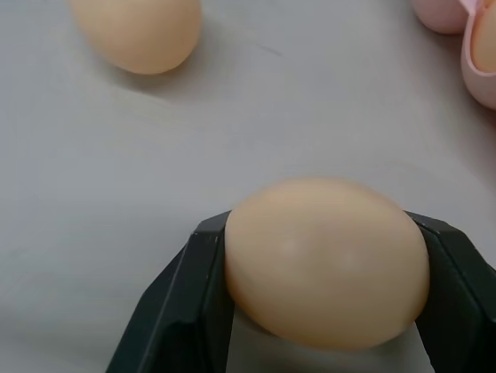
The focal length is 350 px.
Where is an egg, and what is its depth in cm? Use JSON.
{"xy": [326, 259], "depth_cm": 6.7}
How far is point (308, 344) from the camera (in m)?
0.072
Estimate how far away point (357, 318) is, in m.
0.068
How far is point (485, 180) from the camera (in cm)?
12.0
